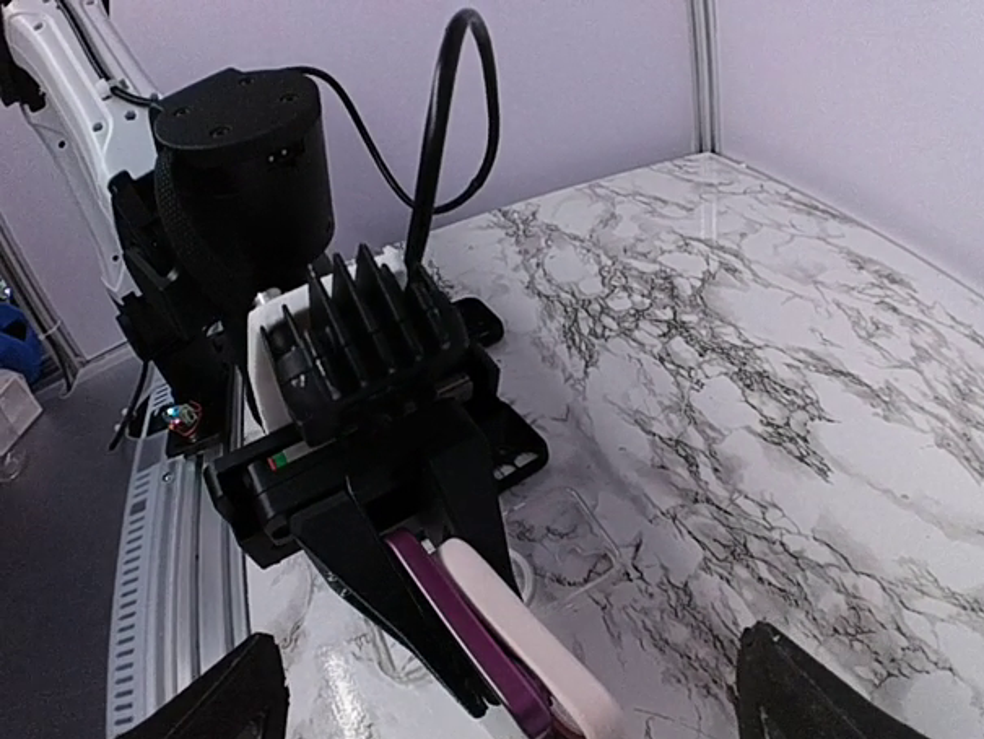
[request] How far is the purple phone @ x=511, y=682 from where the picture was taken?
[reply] The purple phone lies at roughly 12 centimeters from the camera.
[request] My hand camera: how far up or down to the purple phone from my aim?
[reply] Seen from the wrist camera, the purple phone sits off the gripper axis vertically, at 3 centimeters down.
